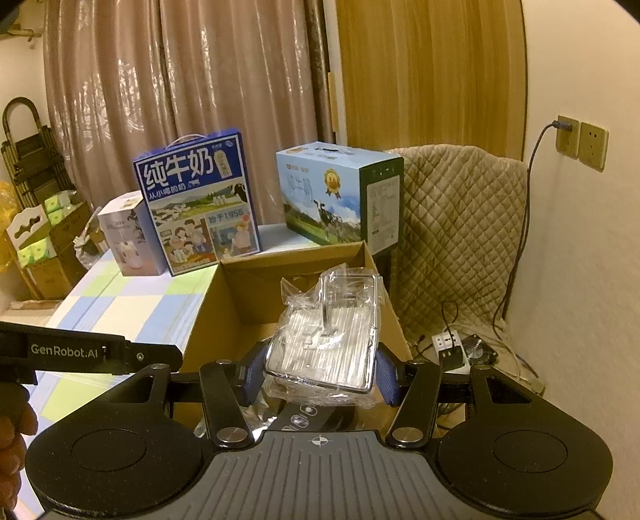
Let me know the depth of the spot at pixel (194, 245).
approximately 621 millimeters
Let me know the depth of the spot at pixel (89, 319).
approximately 532 millimeters
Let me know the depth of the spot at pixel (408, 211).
approximately 702 millimeters
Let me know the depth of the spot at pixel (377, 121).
approximately 640 millimeters
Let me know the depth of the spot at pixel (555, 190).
approximately 550 millimeters
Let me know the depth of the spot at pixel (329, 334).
approximately 140 millimeters
